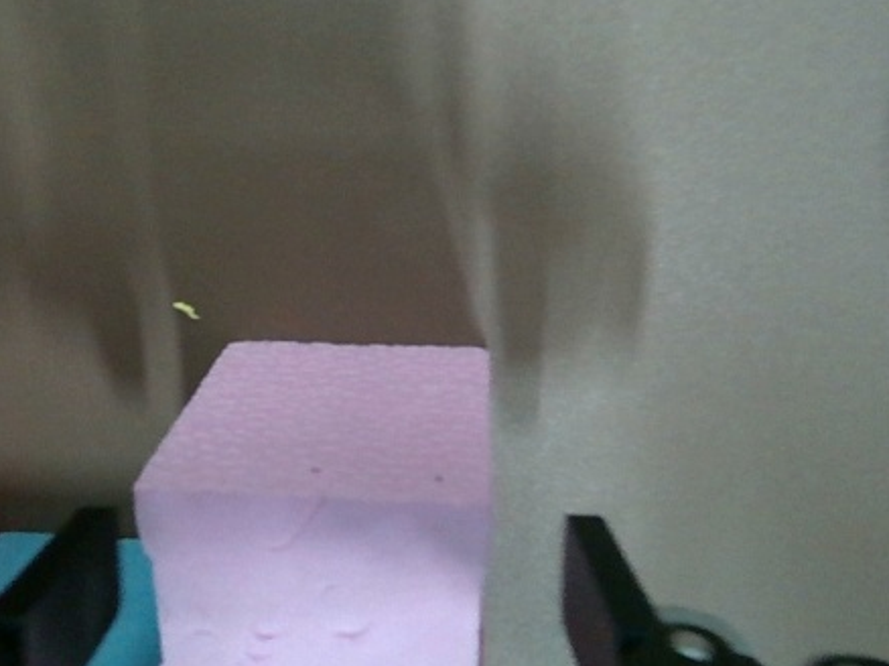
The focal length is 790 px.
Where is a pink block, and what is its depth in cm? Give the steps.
Pixel: (315, 490)
Edge pixels: (145, 541), (488, 541)
Size in pixels = 488 − 145 = 343 px
Real size ≈ 5.5 cm
Depth = focal length × real size ÷ size in pixels = 790 × 5.5 ÷ 343 = 12.7 cm
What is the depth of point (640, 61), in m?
0.15
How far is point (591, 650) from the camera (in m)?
0.13
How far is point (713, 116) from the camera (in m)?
0.15
